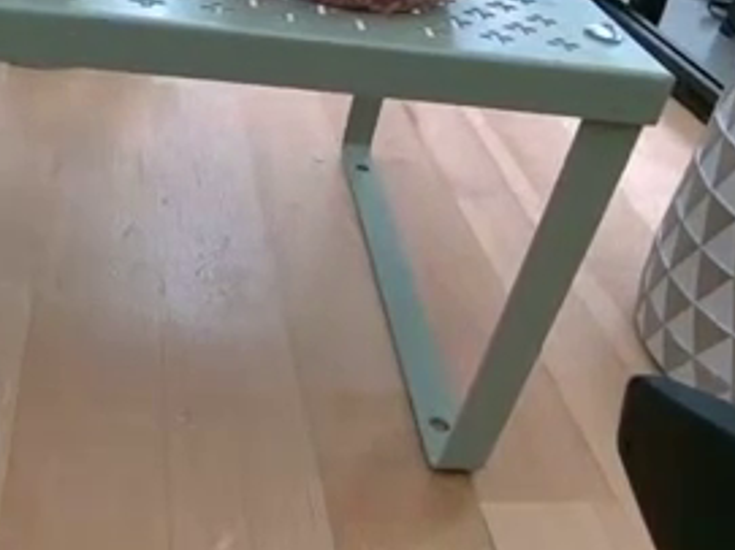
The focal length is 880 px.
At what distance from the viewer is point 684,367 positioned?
336 mm

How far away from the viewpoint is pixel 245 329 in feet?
1.030

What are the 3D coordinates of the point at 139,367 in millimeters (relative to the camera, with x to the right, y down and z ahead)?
(-76, 31, 286)

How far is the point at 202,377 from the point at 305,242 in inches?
3.84

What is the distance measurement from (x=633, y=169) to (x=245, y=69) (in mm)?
350

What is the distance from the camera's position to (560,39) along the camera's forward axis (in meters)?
0.212

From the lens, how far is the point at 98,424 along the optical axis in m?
0.261

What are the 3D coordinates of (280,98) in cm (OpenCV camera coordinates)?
(-4.9, -9.7, 48.1)

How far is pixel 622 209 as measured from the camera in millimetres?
452

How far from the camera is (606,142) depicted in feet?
0.694

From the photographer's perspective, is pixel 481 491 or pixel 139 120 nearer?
pixel 481 491

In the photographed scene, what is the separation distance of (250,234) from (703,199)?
0.169 meters

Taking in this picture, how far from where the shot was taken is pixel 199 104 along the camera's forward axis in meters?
0.455

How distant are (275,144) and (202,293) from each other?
0.433 feet

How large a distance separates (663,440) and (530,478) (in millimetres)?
188

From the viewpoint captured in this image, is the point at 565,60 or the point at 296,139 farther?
the point at 296,139

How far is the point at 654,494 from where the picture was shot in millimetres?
109

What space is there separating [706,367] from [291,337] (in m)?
0.145

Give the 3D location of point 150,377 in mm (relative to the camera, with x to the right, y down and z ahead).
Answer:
(-72, 34, 283)

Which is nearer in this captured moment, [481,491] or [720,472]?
[720,472]

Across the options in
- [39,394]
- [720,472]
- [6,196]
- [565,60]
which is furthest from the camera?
[6,196]

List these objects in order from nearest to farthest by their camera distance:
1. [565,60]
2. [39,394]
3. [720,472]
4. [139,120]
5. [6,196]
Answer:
[720,472] → [565,60] → [39,394] → [6,196] → [139,120]

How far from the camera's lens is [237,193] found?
38.8cm
